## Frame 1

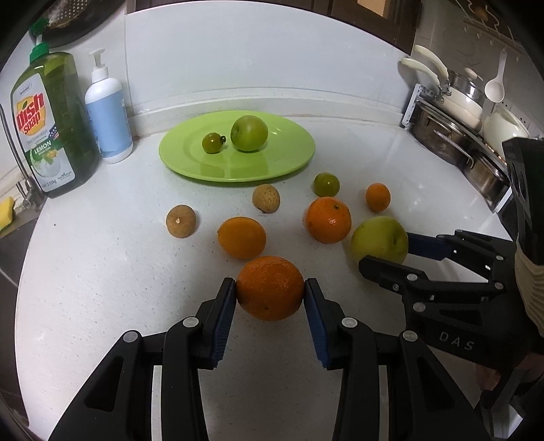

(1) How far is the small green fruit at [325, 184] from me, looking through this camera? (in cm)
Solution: 21.5 cm
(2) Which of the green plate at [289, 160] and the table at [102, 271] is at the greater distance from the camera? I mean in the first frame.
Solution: the green plate
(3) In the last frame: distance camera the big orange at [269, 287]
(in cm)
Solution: 10.3 cm
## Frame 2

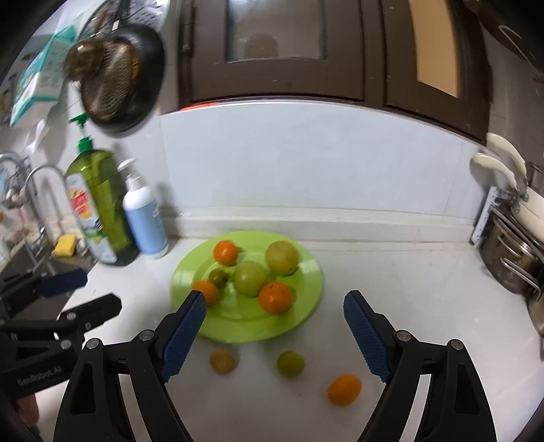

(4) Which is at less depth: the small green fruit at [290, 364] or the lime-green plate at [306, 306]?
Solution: the small green fruit
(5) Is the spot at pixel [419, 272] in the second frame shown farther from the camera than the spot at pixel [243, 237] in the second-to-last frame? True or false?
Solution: true
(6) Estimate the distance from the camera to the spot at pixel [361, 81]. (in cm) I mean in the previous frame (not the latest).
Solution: 38.2 cm
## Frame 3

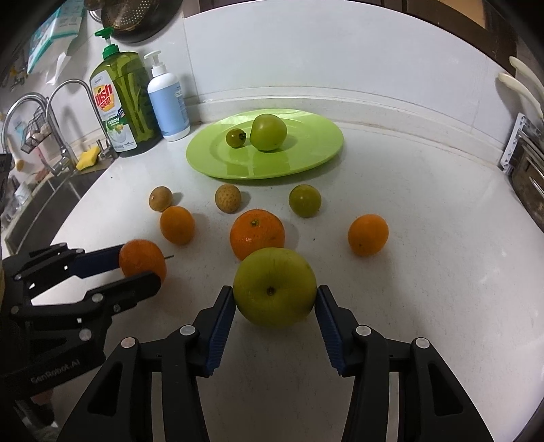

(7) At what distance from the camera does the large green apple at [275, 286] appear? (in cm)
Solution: 10.3 cm
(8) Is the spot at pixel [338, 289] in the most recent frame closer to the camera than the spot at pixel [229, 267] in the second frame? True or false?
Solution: true
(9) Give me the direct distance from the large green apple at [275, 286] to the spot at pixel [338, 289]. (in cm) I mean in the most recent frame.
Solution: 6.5 cm
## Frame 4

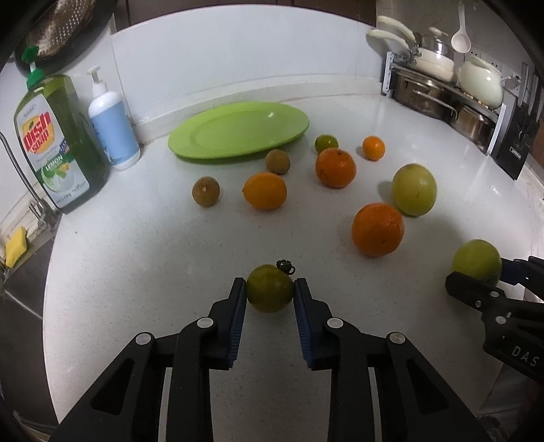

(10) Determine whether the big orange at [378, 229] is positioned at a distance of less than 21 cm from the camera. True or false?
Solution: true
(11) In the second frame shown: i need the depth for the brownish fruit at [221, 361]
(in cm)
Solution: 18.4 cm
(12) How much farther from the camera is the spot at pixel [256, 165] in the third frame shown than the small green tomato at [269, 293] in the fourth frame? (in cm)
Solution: 13.3 cm
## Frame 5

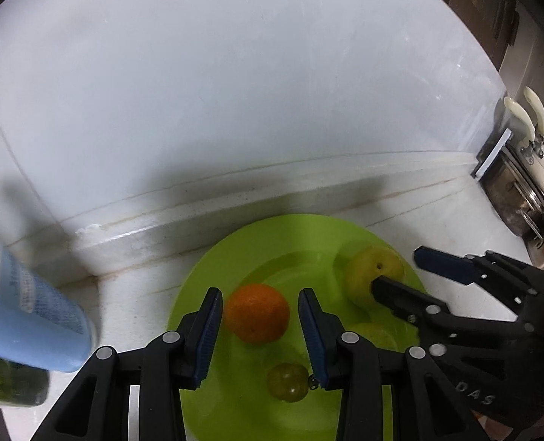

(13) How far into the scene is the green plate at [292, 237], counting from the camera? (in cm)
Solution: 19.4 cm
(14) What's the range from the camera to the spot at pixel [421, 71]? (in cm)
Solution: 14.5 cm
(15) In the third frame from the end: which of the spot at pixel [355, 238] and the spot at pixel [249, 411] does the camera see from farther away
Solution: the spot at pixel [355, 238]
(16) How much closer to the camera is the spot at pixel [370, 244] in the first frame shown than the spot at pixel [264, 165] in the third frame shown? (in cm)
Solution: 9.6 cm
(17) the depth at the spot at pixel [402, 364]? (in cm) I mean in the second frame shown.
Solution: 5.2 cm
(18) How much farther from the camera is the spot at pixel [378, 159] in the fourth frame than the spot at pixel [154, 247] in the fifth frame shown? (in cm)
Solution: 7.4 cm
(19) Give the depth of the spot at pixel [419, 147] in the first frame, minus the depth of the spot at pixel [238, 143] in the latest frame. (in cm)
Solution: 28.2 cm
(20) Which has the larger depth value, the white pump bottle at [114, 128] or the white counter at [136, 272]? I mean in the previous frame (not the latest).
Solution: the white pump bottle
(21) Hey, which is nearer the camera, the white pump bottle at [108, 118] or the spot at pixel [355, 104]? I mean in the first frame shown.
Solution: the white pump bottle at [108, 118]
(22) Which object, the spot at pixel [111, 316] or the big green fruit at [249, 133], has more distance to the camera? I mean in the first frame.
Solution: the big green fruit at [249, 133]
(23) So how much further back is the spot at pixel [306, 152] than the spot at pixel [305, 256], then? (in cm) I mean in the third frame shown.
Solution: 7.8 cm
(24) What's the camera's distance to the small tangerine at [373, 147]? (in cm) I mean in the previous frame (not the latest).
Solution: 22.3 cm
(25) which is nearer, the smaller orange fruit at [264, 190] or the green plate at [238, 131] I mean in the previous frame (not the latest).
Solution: the smaller orange fruit
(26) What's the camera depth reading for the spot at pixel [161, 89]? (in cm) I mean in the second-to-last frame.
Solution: 28.5 cm
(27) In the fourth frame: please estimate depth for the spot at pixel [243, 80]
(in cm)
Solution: 35.3 cm
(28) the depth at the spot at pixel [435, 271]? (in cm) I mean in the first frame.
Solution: 17.6 cm
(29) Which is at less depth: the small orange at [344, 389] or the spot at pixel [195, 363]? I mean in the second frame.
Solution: the small orange at [344, 389]
